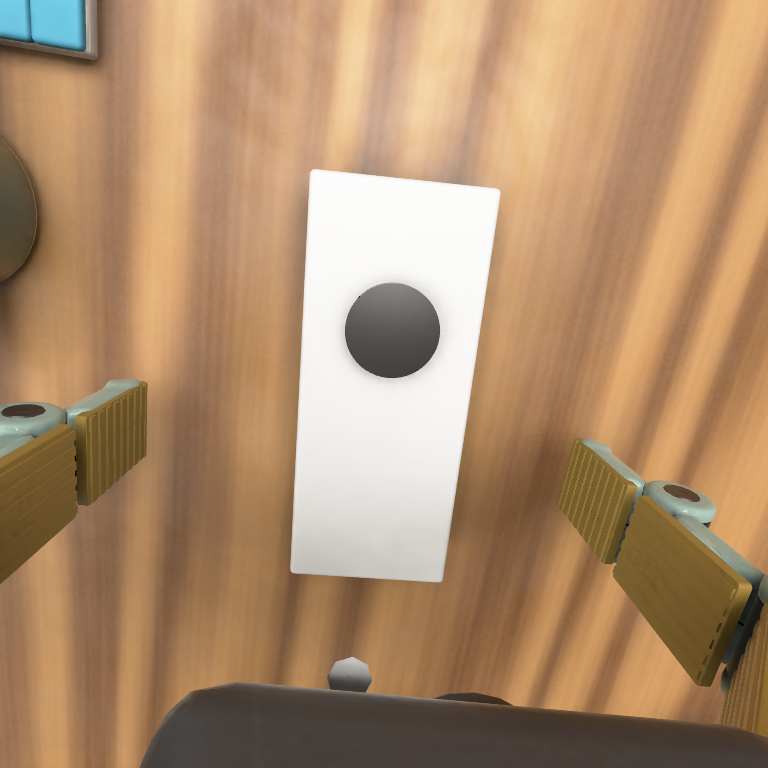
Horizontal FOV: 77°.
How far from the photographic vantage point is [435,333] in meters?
0.183

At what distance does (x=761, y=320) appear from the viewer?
22.2 centimetres

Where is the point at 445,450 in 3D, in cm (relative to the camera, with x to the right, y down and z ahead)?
(2.6, 2.8, 20.3)

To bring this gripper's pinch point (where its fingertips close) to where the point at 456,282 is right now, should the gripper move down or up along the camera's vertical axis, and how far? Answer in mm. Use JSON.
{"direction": "up", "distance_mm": 65}

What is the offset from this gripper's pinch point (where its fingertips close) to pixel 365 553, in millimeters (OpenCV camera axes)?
(1, 50, 12)

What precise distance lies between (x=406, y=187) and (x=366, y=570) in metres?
0.162

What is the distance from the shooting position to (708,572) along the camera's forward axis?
12.6 centimetres

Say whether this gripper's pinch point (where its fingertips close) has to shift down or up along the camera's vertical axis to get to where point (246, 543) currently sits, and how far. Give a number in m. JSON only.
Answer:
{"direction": "down", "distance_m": 0.056}

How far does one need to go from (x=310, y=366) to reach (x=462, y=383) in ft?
0.201

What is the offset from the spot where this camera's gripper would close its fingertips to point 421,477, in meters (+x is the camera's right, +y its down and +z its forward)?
(0.025, 0.014, 0.002)

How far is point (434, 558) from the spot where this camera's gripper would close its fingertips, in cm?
6.3

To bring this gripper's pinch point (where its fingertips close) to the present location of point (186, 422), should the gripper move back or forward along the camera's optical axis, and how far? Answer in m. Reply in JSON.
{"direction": "forward", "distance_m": 0.024}

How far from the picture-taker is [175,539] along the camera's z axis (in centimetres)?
24.5

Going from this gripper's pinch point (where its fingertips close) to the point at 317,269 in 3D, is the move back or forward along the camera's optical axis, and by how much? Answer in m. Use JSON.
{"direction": "back", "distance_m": 0.022}

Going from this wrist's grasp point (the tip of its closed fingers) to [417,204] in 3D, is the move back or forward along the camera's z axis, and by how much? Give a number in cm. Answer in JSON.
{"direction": "back", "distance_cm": 2.8}

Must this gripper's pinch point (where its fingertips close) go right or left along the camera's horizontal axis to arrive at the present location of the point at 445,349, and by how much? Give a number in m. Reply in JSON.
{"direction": "right", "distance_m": 0.033}

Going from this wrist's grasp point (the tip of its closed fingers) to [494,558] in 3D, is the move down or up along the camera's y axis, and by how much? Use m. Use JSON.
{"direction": "down", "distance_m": 0.066}

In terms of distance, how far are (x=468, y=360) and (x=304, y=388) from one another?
6.7 cm

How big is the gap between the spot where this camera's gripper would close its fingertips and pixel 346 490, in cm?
2.1

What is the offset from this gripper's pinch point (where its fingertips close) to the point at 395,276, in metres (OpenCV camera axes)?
(0.013, -0.067, -0.021)
